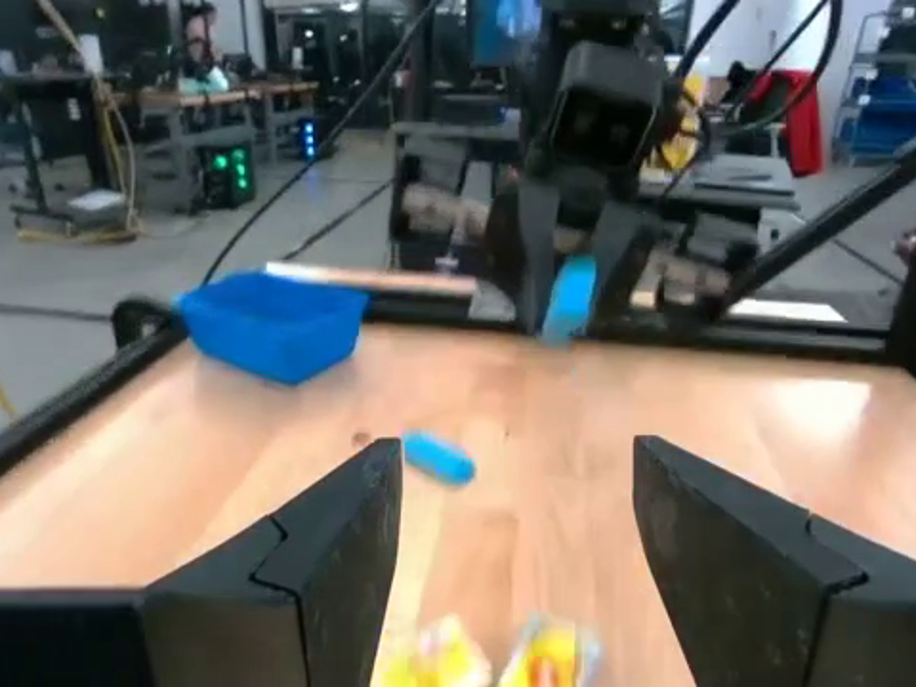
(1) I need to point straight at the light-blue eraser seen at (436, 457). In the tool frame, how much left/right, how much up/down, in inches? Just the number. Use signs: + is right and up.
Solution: [-1.0, -6.4]
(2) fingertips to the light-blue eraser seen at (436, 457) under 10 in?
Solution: no
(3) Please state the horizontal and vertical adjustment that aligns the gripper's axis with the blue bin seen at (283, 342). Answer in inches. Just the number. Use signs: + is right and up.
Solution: [-5.9, -4.3]
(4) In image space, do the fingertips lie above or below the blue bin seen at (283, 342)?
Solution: below
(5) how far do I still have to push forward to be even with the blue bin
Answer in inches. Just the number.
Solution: 14.8
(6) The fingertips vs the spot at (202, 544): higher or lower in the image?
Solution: higher
